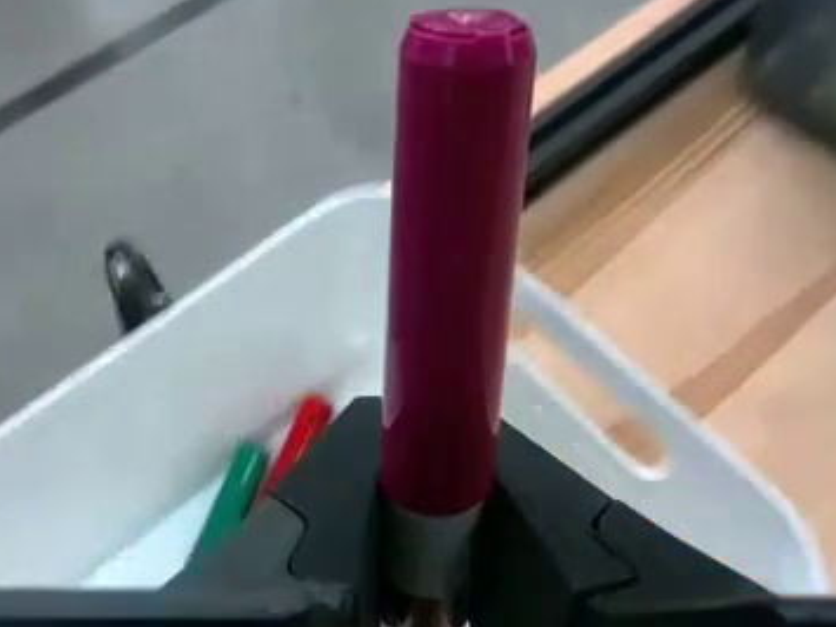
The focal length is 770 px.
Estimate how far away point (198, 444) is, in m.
0.22
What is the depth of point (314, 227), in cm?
18.9
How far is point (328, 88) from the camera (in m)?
1.56
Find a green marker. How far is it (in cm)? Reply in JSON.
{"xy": [250, 458], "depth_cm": 23.2}
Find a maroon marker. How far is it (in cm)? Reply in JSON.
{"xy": [465, 45], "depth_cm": 5.8}
